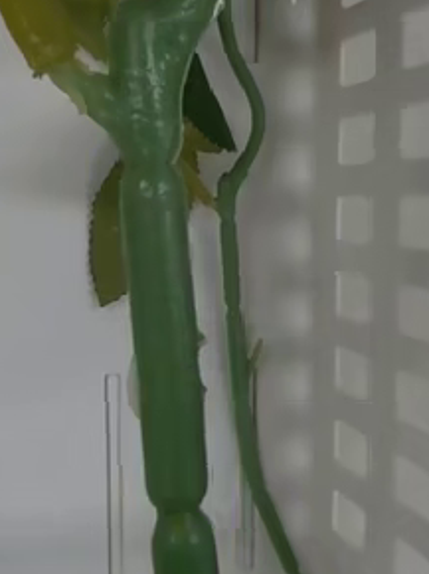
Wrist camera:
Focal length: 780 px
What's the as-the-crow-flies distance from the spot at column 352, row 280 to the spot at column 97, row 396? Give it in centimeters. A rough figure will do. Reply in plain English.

About 9 cm.

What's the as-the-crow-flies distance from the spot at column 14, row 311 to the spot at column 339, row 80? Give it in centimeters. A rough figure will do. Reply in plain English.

About 13 cm.

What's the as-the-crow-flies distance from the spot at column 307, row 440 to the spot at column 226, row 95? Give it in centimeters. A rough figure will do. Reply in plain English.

About 12 cm.

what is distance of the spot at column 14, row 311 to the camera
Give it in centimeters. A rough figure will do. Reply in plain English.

Its depth is about 25 cm.

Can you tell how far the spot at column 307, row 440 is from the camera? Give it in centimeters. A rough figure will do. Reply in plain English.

About 27 cm.

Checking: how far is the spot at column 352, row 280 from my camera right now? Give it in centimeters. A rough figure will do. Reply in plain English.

Maybe 25 cm.

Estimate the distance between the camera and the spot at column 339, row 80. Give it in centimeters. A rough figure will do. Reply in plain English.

About 25 cm.

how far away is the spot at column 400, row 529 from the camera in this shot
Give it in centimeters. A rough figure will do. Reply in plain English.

Depth: 24 cm.

